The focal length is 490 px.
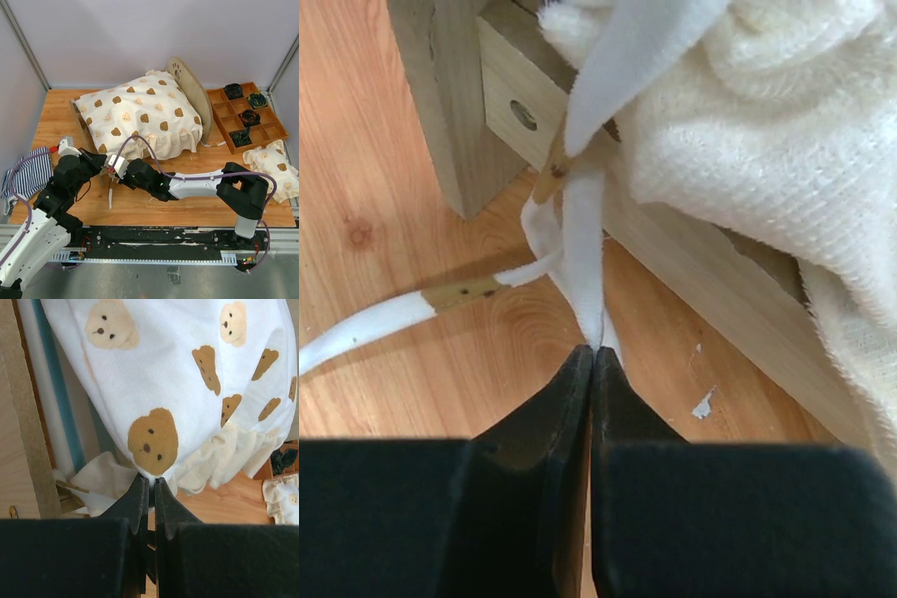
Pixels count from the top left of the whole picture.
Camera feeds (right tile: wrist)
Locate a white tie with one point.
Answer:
[585,250]

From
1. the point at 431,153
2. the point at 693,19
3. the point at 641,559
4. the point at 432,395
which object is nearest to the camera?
the point at 641,559

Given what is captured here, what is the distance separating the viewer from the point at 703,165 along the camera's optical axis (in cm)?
8.0

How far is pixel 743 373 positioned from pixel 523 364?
10.6 centimetres

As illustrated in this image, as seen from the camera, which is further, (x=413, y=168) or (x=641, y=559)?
(x=413, y=168)

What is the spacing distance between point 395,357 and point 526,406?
0.13 meters

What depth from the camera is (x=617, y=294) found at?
23.0 centimetres

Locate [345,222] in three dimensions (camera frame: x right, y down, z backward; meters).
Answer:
(-0.110, -0.033, -0.214)

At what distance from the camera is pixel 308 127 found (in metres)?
0.22

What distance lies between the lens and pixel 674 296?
0.772 ft

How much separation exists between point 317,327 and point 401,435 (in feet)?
0.19

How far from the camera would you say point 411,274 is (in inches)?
8.46

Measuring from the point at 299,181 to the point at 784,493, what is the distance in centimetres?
23.9

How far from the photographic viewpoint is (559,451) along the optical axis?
73 mm

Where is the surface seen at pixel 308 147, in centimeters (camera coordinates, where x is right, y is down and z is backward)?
(-12.8, -6.7, -21.6)

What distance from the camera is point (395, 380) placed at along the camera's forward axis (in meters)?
0.21

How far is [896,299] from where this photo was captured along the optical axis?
0.285ft

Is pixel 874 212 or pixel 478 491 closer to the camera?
pixel 478 491
